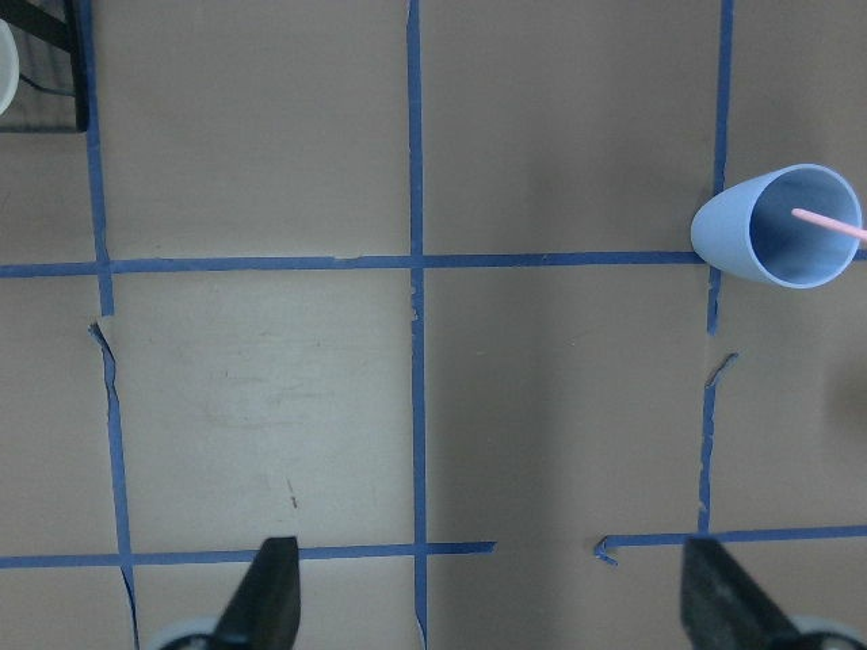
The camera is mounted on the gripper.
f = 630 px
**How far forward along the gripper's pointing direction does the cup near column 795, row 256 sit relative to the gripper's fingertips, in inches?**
To be level with the cup near column 795, row 256, the gripper must still advance 12.1 inches.

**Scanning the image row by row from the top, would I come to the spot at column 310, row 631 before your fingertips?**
No.

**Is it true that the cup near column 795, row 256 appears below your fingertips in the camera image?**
No.

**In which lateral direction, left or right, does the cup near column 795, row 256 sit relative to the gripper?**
To reach the cup near column 795, row 256, the hand has to go right.

